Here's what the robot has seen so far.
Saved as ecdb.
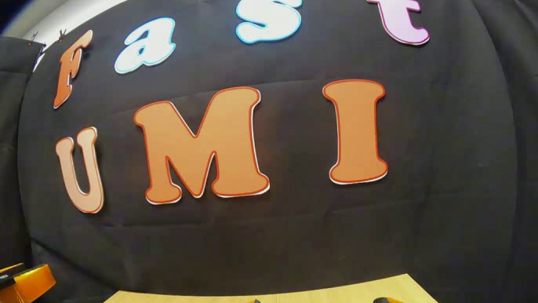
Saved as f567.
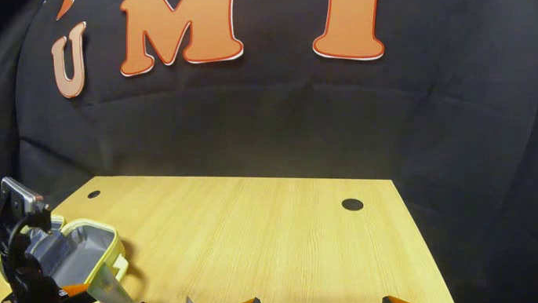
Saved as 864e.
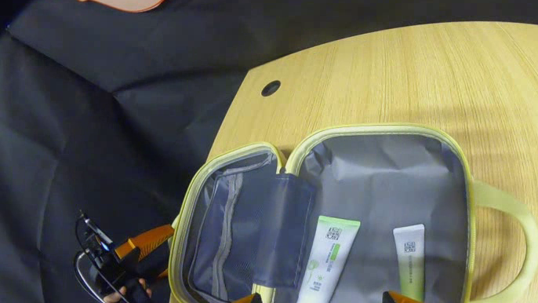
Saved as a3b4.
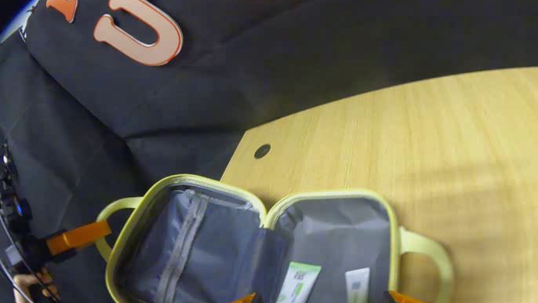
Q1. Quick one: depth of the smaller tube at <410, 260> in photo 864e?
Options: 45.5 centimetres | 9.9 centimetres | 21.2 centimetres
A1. 21.2 centimetres

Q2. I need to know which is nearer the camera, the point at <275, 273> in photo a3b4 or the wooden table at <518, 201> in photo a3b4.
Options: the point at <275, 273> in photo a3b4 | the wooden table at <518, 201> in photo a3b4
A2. the wooden table at <518, 201> in photo a3b4

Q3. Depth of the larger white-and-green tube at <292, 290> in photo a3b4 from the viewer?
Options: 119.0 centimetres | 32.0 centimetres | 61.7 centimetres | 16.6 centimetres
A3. 32.0 centimetres

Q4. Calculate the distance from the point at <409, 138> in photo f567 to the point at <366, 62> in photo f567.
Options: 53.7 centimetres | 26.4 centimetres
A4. 26.4 centimetres

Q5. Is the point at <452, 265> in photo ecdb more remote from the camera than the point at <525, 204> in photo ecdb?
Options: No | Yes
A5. Yes

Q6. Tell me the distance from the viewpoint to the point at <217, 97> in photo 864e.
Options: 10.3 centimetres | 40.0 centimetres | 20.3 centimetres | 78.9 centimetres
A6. 78.9 centimetres

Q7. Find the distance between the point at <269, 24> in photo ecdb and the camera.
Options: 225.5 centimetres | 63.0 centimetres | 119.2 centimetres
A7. 63.0 centimetres

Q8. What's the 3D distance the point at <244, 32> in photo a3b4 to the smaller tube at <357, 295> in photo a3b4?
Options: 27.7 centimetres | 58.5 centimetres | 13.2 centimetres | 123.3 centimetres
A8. 58.5 centimetres

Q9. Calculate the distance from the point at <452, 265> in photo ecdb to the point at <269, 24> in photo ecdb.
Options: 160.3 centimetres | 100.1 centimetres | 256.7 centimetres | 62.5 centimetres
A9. 100.1 centimetres

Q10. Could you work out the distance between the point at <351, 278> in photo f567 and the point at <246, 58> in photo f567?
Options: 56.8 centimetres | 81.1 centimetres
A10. 56.8 centimetres

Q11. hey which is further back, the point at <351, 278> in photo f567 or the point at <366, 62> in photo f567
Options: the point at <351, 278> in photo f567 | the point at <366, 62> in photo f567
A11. the point at <366, 62> in photo f567

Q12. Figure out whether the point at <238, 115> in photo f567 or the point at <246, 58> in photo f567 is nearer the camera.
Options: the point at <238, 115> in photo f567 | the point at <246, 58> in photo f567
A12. the point at <246, 58> in photo f567

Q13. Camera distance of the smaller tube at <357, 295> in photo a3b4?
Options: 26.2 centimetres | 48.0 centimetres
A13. 26.2 centimetres

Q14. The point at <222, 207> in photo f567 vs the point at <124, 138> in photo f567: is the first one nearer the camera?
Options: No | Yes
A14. Yes

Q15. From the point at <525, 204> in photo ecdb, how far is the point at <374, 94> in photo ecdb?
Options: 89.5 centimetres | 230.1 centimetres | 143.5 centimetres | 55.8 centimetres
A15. 55.8 centimetres

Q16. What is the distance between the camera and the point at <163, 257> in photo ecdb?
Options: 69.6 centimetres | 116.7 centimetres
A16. 69.6 centimetres

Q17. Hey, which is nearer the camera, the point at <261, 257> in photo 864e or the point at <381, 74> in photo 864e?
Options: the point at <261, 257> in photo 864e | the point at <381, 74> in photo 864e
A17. the point at <261, 257> in photo 864e

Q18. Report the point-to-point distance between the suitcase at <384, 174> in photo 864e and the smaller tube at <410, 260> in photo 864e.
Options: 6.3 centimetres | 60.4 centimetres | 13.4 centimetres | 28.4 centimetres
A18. 13.4 centimetres

